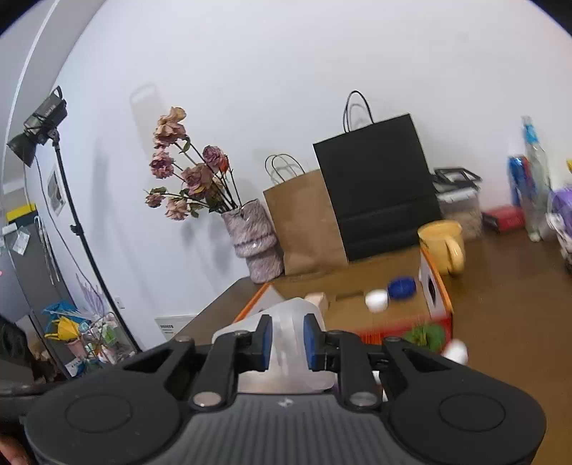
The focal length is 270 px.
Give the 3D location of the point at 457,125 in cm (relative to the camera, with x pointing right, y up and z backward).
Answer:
(44.3, 34.6, -52.7)

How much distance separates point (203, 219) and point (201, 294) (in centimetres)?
36.4

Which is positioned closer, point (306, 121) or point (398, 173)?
point (398, 173)

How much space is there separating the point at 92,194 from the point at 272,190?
124.1 centimetres

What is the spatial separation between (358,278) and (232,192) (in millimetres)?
549

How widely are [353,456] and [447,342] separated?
0.984 ft

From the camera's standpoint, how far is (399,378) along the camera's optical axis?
67 mm

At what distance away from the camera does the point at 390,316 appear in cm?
41.6

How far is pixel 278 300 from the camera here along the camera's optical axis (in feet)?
1.86

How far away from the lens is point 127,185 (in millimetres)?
1085

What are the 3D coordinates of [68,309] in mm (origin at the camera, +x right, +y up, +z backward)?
(-1931, -457, -1729)

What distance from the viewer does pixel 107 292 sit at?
87.4 centimetres

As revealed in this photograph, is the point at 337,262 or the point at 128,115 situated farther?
the point at 128,115

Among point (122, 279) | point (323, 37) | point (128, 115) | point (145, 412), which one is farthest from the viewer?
point (122, 279)

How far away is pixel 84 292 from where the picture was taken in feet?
5.95

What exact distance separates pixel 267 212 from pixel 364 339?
61.3cm

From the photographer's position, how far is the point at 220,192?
748mm

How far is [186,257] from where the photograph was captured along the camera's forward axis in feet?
3.58

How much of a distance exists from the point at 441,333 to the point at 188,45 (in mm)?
1117

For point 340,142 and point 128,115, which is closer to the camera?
point 340,142

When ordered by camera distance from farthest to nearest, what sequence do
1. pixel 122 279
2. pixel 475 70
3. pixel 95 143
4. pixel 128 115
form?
1. pixel 122 279
2. pixel 95 143
3. pixel 128 115
4. pixel 475 70

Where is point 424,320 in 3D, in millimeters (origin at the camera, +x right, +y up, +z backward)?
(154, -70, -267)

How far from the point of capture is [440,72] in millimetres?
481
